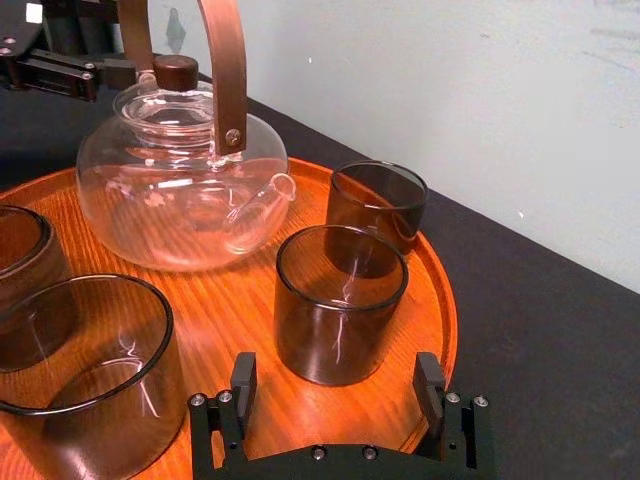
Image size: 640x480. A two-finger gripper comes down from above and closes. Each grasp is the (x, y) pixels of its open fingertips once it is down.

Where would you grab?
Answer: [[256, 287], [415, 318]]

